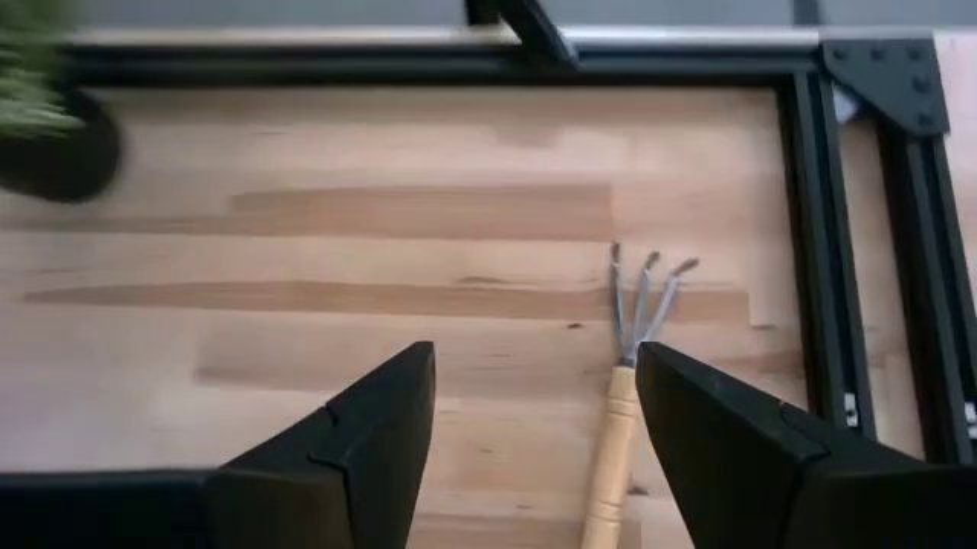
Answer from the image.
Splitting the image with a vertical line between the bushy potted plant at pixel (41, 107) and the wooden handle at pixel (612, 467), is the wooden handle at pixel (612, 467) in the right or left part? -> right
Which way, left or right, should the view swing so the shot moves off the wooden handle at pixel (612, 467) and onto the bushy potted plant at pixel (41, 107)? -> left
